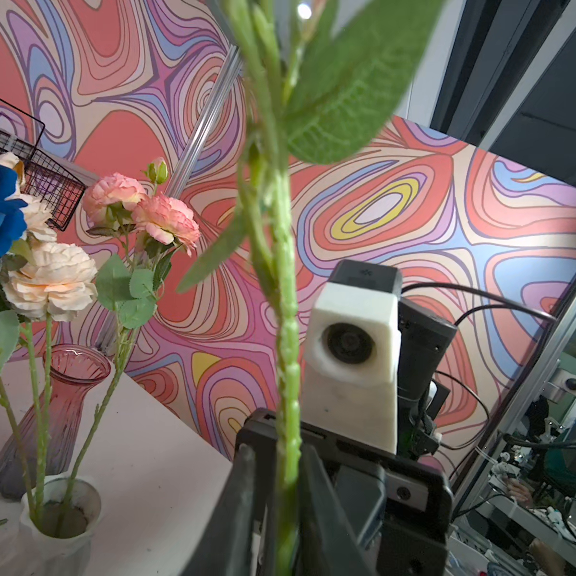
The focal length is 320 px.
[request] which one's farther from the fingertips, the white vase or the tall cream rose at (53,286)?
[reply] white vase
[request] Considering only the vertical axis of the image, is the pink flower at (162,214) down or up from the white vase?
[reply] up
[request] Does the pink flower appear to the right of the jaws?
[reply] nope
